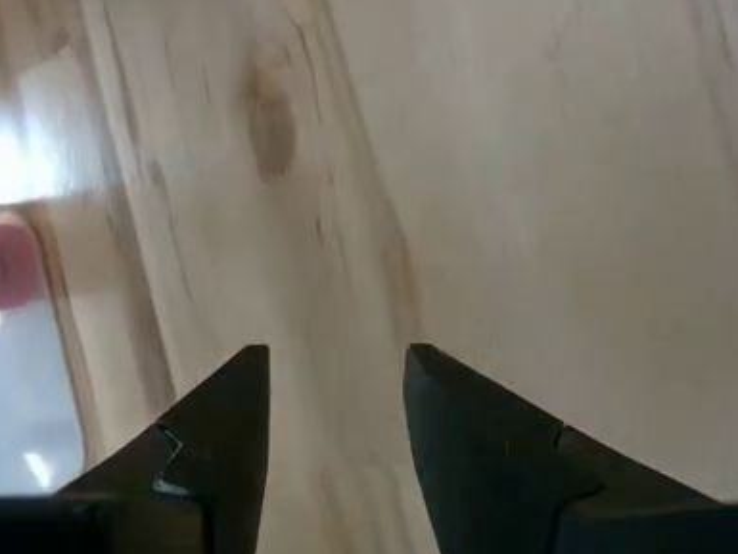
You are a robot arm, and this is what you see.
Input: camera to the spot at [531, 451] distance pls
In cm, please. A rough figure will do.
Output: Somewhere near 7 centimeters.
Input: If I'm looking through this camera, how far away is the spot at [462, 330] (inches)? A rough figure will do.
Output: 7 inches, roughly.
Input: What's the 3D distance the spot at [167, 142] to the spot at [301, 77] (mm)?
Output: Around 56 millimeters.
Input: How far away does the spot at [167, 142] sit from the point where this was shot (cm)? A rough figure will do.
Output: Depth: 21 centimeters.
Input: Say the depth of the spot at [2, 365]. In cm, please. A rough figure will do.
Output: Looks like 22 centimeters.
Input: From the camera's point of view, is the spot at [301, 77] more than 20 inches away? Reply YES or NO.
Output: NO
